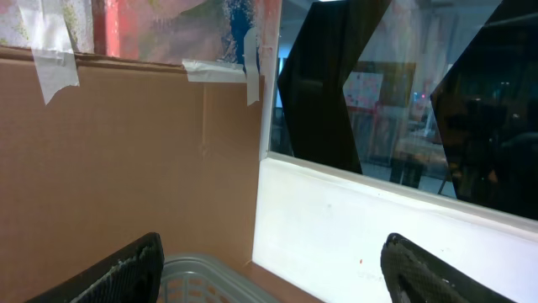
The grey basket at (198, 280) sideways from the fingers: how far?
12.6 centimeters to the left.
find the forward offset of the grey basket from the fingertips along the approach axis
Approx. 25.6 centimeters.
My hand camera: how far up or down to the grey basket from my aim?
34.0 centimeters down.
